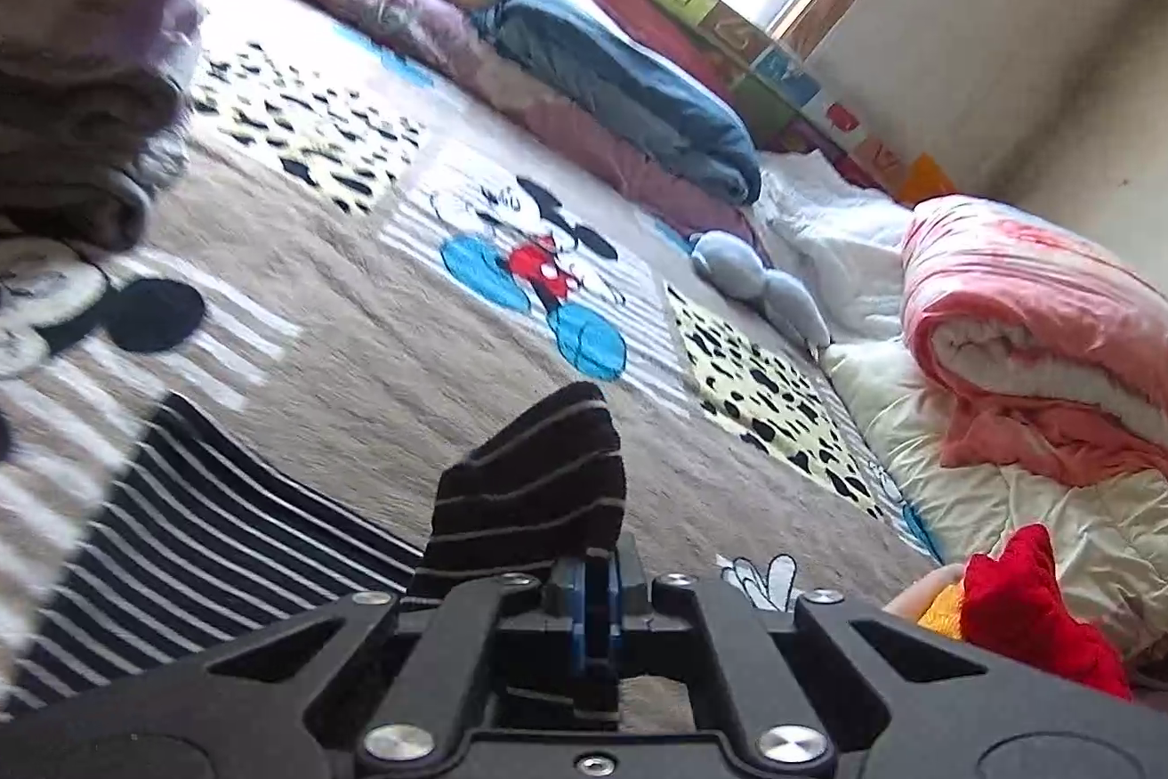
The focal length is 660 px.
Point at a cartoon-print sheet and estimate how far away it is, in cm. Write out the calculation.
Location: (477, 222)
Endpoints: (414, 184), (676, 351)
Apparent size = √((676 − 414)² + (351 − 184)²) = 311 px
True size ≈ 30.5 cm
Distance = focal length × true size / apparent size = 660 × 30.5 / 311 = 64.7 cm
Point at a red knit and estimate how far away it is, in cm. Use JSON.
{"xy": [1016, 615], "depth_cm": 33.7}
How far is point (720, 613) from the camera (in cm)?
8.9
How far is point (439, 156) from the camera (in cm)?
67.6
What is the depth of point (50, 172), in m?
0.249
